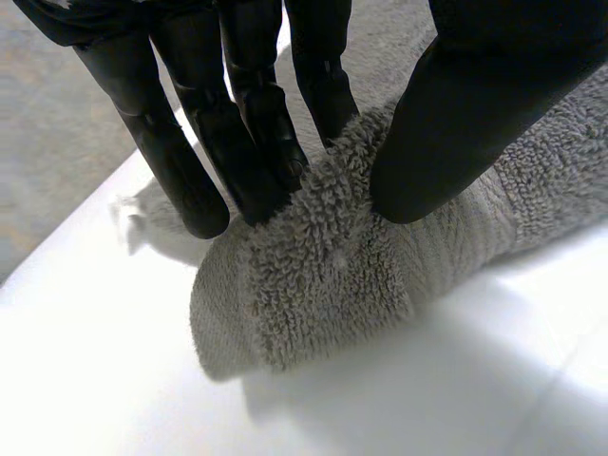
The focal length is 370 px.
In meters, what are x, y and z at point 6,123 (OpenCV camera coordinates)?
(-0.354, -0.129, 0.439)

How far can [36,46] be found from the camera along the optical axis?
43.0cm

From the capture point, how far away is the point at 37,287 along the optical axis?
39.5 centimetres

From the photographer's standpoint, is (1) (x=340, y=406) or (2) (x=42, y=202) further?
(2) (x=42, y=202)

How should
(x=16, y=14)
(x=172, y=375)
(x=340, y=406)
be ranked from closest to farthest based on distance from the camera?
(x=340, y=406) → (x=172, y=375) → (x=16, y=14)

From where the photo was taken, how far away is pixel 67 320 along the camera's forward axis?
30.2cm

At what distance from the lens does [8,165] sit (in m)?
0.452

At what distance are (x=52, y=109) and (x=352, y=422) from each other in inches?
19.96

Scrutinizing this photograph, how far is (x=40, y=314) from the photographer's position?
0.343 metres

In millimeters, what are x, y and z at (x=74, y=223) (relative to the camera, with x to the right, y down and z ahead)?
(-287, -9, 461)

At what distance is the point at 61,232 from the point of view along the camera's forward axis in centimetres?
47.2

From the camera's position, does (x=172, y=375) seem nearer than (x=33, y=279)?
Yes

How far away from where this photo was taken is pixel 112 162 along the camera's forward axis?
51.3 centimetres

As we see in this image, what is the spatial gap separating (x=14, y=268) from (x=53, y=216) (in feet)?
0.275

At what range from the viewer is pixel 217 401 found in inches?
7.45

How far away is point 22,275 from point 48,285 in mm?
110

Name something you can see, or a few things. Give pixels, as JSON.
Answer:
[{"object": "towel", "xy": [332, 275]}]

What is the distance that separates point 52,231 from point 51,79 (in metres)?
0.195
